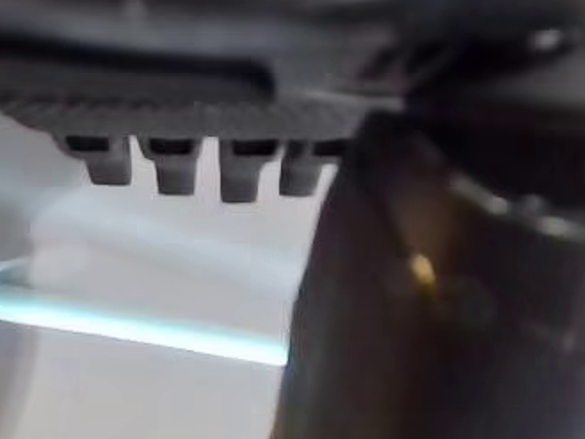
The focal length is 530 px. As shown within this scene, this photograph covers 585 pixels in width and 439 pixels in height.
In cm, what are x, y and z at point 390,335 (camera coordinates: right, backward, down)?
(1.0, -5.6, 1.2)

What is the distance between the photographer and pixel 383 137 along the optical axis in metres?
0.062

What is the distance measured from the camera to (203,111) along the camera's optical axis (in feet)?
0.221

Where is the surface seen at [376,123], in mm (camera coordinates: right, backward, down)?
(9, -64, -11)

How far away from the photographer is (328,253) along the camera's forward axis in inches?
2.59

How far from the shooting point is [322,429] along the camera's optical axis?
0.209 feet

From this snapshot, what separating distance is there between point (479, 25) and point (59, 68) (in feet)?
0.139

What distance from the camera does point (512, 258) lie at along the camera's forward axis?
50 millimetres

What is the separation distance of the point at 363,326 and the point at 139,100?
37 mm

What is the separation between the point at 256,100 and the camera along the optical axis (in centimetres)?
6.3

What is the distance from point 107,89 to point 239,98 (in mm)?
15

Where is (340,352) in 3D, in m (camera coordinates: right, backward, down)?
(0.005, -0.062, 0.016)

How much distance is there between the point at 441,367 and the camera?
5.3 cm

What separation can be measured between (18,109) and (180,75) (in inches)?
0.93

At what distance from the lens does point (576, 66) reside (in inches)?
2.28

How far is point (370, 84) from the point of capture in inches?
2.34

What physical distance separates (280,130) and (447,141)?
27mm
